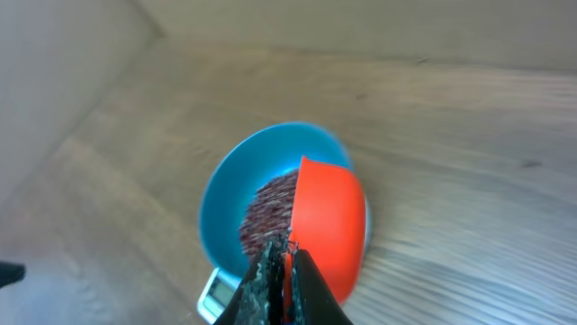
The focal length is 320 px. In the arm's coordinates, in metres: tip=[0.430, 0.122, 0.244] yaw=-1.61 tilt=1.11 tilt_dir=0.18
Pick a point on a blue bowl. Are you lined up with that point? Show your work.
Blue bowl: at (267, 154)
Going straight down, the gripper lands: below the picture
Error right in the picture ≈ -0.113 m
Error up in the picture ≈ 0.190 m
Picture right, in the arm's axes = (cos(yaw), sin(yaw)) = (cos(-1.61), sin(-1.61)) = (-0.039, -0.999)
Picture up, in the arm's axes = (-sin(yaw), cos(yaw)) = (0.999, -0.039)
Move = error right · picture right + error up · picture up = -0.113 · (-0.039, -0.999) + 0.190 · (0.999, -0.039) = (0.194, 0.105) m
Target = tip + move = (0.430, 0.122) + (0.194, 0.105) = (0.624, 0.227) m
Length of the move = √(0.194² + 0.105²) = 0.221 m
Lined up (within 0.02 m)? 0.221 ≥ 0.02, so no
